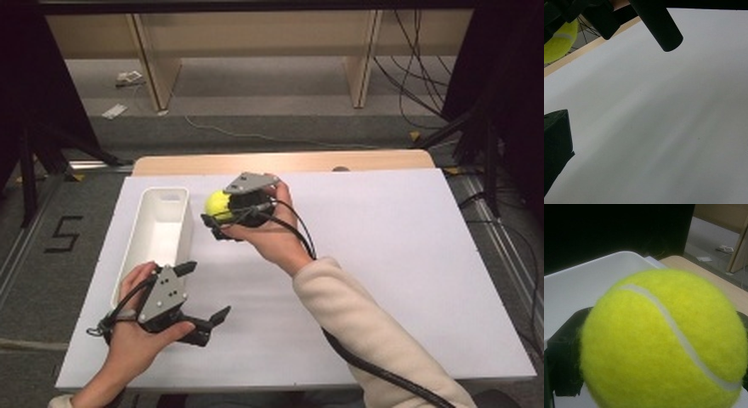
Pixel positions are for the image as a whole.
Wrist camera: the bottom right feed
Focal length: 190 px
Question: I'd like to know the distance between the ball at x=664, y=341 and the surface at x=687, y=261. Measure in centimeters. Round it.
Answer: That's roughly 47 cm.

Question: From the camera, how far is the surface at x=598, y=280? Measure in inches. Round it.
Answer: Around 10 in.

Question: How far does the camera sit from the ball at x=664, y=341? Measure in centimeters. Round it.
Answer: 5 cm, roughly.

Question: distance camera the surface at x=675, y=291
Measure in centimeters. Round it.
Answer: Looks like 6 cm.

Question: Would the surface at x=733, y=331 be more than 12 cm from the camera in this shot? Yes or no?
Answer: no

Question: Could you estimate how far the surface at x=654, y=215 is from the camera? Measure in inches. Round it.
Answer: Estimated at 53 in.

